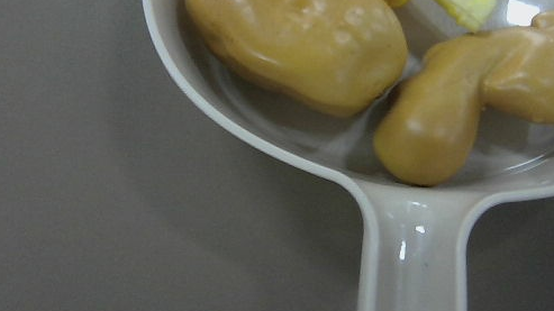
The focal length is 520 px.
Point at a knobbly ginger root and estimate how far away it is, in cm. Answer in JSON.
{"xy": [528, 72], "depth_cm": 20.6}
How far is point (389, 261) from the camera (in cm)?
15.6
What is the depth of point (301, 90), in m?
0.197
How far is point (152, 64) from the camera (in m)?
0.240
